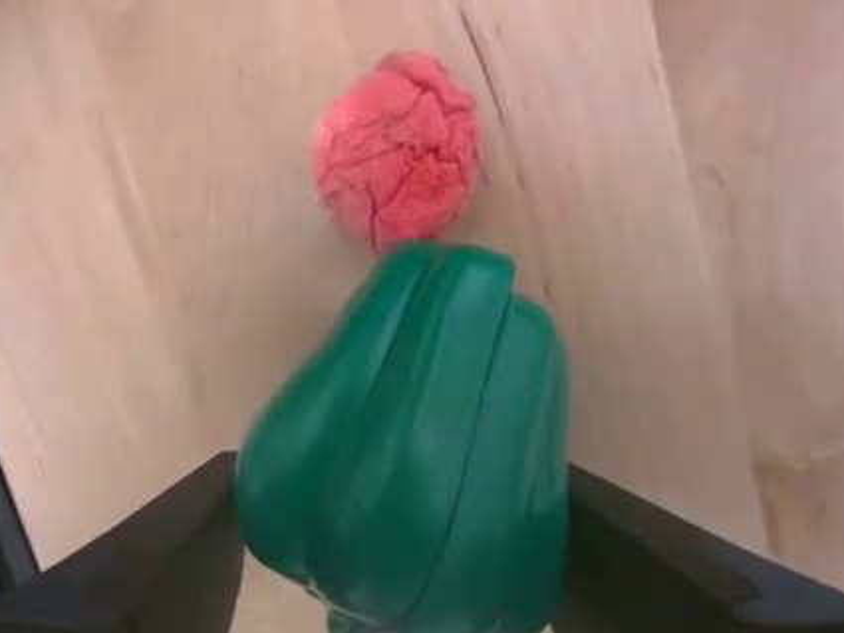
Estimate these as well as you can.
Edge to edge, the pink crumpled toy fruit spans 0.028 m.
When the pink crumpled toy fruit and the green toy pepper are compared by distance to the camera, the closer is the green toy pepper.
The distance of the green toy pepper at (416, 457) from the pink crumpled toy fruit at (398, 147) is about 0.048 m.
